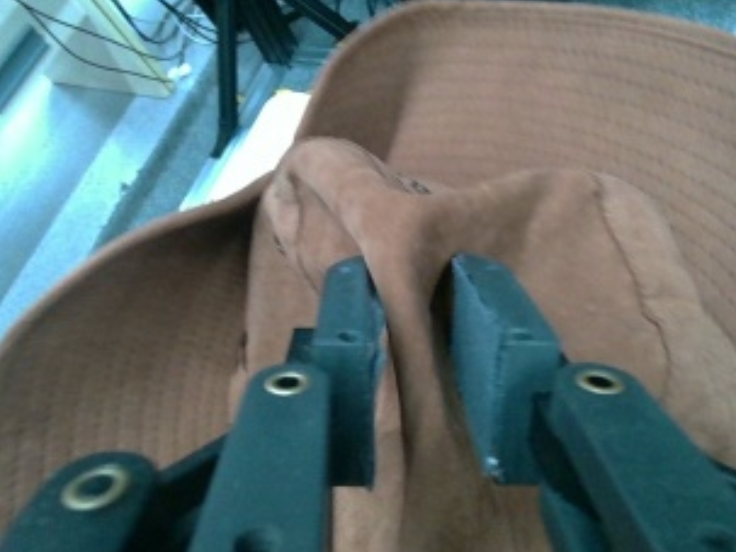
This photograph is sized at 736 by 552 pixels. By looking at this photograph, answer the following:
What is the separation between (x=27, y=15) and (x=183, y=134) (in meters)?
0.449

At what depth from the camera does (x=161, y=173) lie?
4.811ft

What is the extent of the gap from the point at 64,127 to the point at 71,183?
0.833ft

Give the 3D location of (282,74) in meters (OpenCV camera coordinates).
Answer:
(-0.247, -0.585, 1.517)

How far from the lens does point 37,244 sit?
1.489m

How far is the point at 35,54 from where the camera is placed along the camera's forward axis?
1.228m

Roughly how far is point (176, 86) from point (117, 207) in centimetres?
43.1

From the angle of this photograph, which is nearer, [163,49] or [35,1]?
[35,1]

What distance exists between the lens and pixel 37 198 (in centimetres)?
157.2

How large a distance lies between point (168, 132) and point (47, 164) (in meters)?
0.440

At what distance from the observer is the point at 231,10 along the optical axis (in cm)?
126.0

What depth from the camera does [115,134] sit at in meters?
1.589

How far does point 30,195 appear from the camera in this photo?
1584mm

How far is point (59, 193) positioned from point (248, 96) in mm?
642

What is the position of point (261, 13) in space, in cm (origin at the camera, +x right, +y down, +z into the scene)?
(-27.8, -68.2, 135.3)

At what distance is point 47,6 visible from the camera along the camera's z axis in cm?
121.5

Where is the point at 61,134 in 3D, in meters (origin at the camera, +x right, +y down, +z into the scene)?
(-0.984, -0.454, 1.665)

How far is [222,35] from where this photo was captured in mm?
1282

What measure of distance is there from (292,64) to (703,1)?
1035mm
